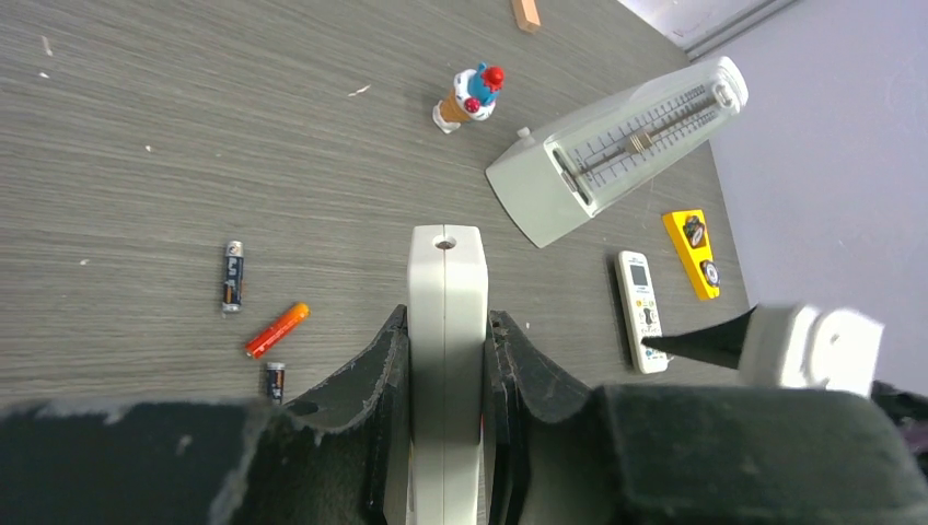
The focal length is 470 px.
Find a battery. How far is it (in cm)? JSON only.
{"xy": [233, 281], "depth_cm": 26.8}
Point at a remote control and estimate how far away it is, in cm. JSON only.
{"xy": [639, 305], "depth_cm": 50.3}
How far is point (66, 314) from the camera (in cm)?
22.6
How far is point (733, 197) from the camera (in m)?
0.82
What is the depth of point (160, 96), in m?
0.28
